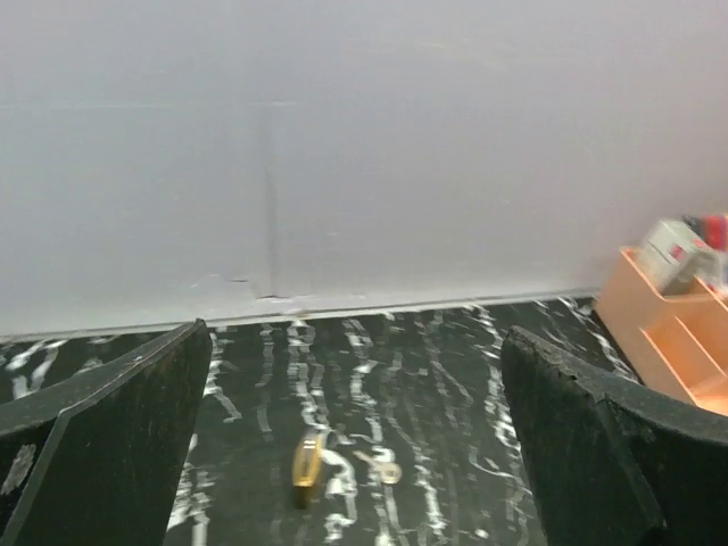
**Distance of pixel column 703, row 147 from the lens?
Options: 22 inches | 10 inches**
22 inches

**Estimate the distance between the camera and pixel column 701, row 77.
Options: 19 inches | 38 inches**
19 inches

**which one closer to camera, pixel column 96, row 383 or pixel column 460, row 38?
Options: pixel column 96, row 383 | pixel column 460, row 38**
pixel column 96, row 383

**Taking pixel column 406, row 520 as the closer one, how much farther is pixel column 722, row 151?
Options: 6 inches | 3 inches**
6 inches

**3.9 inches: is pixel column 711, row 487 farther than that from the camera?
Options: No | Yes**
No

**How far off is pixel column 406, row 520 from pixel column 460, row 38?
Options: 31 inches | 16 inches**
16 inches

